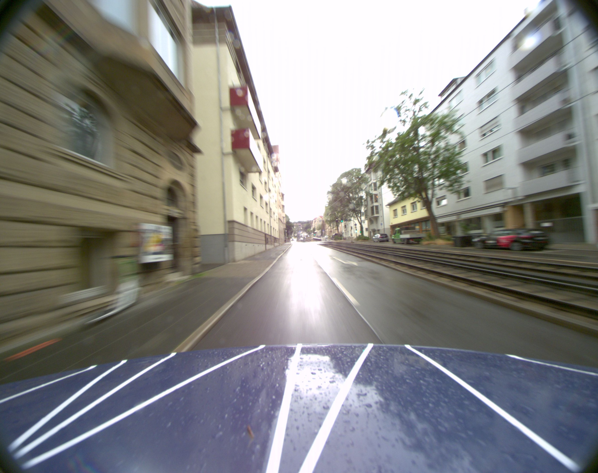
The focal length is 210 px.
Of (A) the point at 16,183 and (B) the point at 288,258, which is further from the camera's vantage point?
(B) the point at 288,258

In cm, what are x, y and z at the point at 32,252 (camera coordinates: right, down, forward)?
(-423, 22, 332)

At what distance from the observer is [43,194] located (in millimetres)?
3578

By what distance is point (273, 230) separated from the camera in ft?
103

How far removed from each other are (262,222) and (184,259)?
15.8 meters

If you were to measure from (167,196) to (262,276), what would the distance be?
186 inches

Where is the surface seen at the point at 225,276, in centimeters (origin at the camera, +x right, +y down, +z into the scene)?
(-324, 163, 915)

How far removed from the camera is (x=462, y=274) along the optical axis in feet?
26.8

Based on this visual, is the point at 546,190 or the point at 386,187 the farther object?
the point at 386,187

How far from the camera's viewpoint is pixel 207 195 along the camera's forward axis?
13.4 m

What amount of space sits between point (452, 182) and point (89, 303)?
86.9 feet

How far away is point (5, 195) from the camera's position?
3.13m

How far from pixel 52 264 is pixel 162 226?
3.32 meters

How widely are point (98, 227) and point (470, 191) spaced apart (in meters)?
32.5

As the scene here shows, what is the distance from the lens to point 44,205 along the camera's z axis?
3.57 m

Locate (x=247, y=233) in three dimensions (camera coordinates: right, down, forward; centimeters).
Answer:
(-411, -44, 1636)

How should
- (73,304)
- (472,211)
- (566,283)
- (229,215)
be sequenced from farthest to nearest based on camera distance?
1. (472,211)
2. (229,215)
3. (566,283)
4. (73,304)

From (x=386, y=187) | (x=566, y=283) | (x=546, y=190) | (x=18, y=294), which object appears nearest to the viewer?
(x=18, y=294)

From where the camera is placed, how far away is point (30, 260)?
10.9ft

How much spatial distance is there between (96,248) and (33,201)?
1793 mm

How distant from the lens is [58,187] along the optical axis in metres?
3.80

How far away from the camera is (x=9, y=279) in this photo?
3063 mm

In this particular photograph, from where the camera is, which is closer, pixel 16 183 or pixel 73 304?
pixel 16 183
